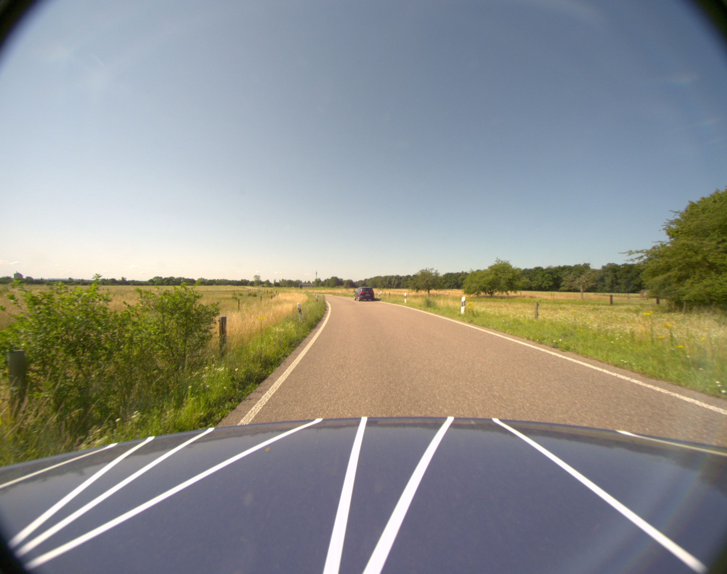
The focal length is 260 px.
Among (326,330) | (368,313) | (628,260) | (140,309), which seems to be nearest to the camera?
(140,309)

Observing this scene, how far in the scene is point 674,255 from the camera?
20778mm

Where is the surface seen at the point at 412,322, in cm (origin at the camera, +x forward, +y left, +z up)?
(1128, -211, -145)

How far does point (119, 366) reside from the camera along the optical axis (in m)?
4.07

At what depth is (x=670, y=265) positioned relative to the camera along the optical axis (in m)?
21.7

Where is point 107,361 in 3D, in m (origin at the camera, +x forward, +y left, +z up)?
(3.28, 3.31, -0.92)

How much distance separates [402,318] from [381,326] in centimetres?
251

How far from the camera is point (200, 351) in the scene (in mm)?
5202

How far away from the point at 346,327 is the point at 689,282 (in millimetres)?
27690

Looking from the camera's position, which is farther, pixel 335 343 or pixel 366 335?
pixel 366 335

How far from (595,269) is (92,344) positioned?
56408mm

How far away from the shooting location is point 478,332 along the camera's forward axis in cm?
872

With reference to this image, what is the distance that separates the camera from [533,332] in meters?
8.01

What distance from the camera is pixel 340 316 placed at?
47.6 feet

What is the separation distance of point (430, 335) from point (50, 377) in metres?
8.03

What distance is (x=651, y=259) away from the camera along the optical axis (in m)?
23.5

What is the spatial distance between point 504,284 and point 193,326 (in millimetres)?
51597

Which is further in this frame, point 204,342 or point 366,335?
point 366,335

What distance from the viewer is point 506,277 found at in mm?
48148

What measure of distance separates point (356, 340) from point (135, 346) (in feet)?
16.9

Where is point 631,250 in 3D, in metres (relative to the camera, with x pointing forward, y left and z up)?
(23.49, -24.55, 3.64)

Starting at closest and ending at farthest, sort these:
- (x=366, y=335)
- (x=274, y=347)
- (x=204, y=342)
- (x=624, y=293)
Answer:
1. (x=204, y=342)
2. (x=274, y=347)
3. (x=366, y=335)
4. (x=624, y=293)

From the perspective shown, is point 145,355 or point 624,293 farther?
point 624,293
